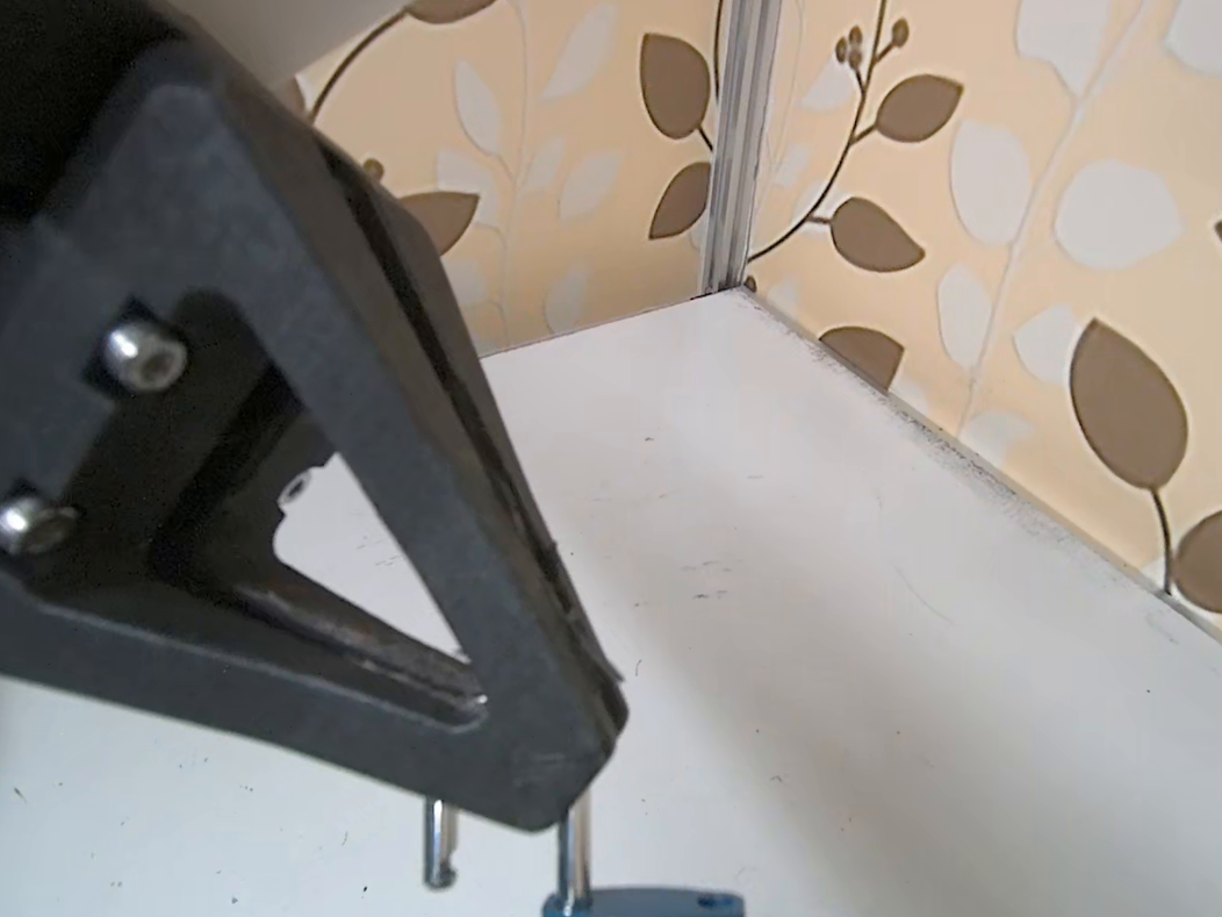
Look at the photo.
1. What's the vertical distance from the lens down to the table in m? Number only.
0.364
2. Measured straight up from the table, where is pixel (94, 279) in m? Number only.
0.326
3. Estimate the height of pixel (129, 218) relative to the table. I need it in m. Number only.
0.331
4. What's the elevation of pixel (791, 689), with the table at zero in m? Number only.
0.000
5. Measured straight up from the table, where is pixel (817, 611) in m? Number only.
0.000
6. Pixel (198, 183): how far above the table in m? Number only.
0.334
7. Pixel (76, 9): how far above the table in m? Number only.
0.347
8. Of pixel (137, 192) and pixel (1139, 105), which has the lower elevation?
pixel (1139, 105)
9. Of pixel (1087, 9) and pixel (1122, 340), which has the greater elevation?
pixel (1087, 9)
